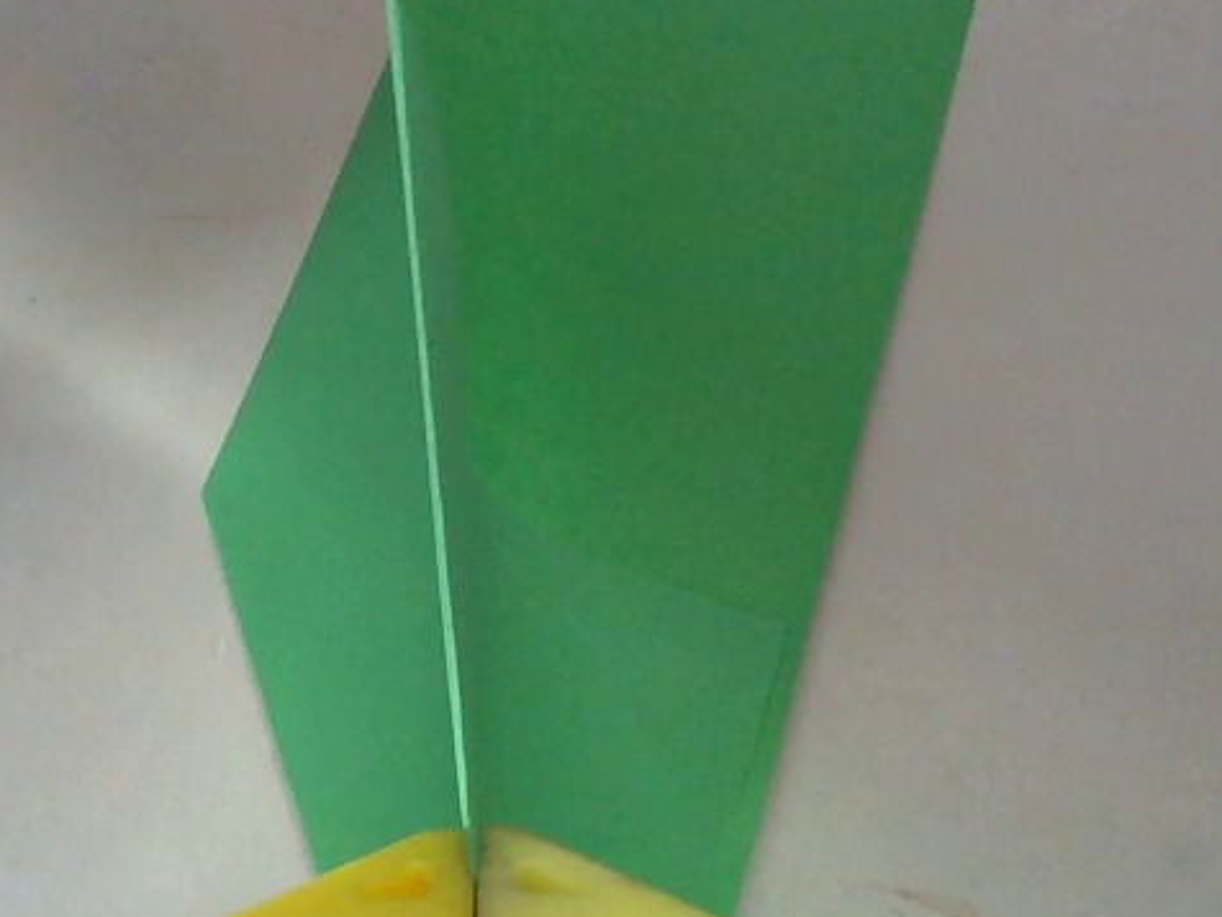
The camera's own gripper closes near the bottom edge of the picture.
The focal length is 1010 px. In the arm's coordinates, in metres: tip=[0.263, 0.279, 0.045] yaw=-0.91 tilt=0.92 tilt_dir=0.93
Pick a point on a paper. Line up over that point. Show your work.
Paper: at (663, 137)
Where the gripper would land: (566, 902)
Offset right in the picture: about 0.020 m
Offset up in the picture: about 0.111 m
Picture right, in the arm's axes = (cos(yaw), sin(yaw)) = (cos(-0.91), sin(-0.91)) = (0.614, -0.790)
Picture up, in the arm's axes = (-sin(yaw), cos(yaw)) = (0.790, 0.614)
Move = offset right * picture right + offset up * picture up = 0.020 * (0.614, -0.790) + 0.111 * (0.790, 0.614) = (0.100, 0.052) m
Target = tip + move = (0.263, 0.279) + (0.100, 0.052) = (0.363, 0.331) m
Length of the move = sqrt(0.100^2 + 0.052^2) = 0.113 m
Lined up already (within 0.02 m)? 0.113 >= 0.02, so no
